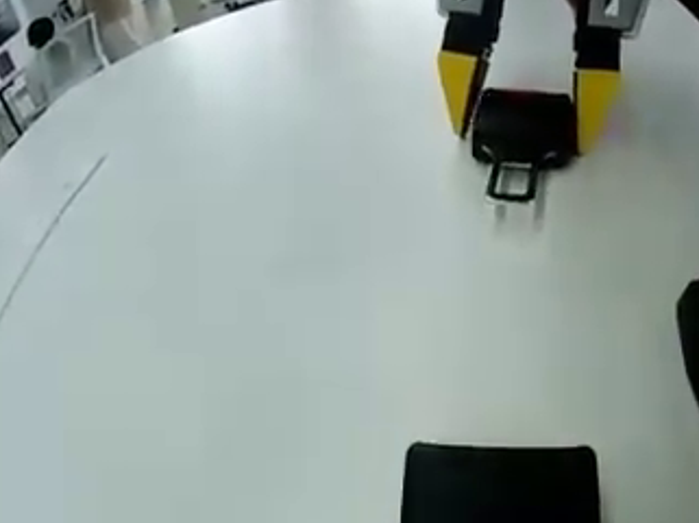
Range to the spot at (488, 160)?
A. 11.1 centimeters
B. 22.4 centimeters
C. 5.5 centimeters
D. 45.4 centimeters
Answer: B
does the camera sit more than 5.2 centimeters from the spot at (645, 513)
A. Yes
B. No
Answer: A
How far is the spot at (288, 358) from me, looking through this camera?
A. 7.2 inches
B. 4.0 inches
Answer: A
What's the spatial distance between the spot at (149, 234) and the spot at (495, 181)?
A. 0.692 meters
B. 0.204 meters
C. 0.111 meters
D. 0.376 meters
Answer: B
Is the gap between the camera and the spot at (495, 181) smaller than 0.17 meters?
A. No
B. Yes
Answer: A
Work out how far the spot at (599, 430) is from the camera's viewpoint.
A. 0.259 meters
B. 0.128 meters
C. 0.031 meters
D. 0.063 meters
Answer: B
